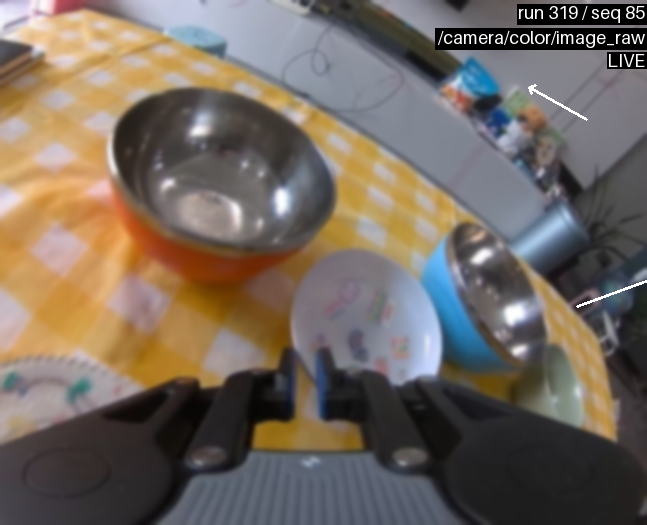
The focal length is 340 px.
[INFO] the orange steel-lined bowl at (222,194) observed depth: 19.3 cm
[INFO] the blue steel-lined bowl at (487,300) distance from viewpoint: 27.3 cm
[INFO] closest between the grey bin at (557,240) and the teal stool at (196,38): The teal stool
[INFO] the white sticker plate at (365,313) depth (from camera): 19.9 cm
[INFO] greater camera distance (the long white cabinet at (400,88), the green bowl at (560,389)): The long white cabinet
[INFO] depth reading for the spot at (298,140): 20.7 cm
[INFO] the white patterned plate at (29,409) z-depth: 9.9 cm
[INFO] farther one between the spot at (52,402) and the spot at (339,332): The spot at (339,332)
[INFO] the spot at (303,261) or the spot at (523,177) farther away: The spot at (523,177)
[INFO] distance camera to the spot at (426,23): 119.5 cm
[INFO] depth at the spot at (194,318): 18.1 cm
